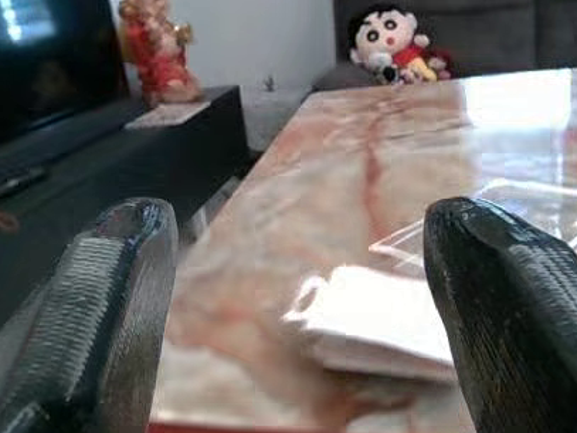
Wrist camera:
The camera is separated from point x=304, y=325 by 34.3 centimeters.
Point x=325, y=401 lies at roughly 32.4 centimeters from the camera.
The estimated distance from point x=240, y=286 to point x=523, y=243 is 38.5 centimeters.
Checking point x=532, y=207 against point x=136, y=406, the one with less depth is point x=136, y=406.
Between point x=523, y=243 and point x=240, y=286, the one that lies farther from the camera is point x=240, y=286.
Point x=267, y=266 sits 47.6 centimeters from the camera.
As the crow flies, point x=325, y=401 to point x=136, y=406 is 26.5 centimeters.
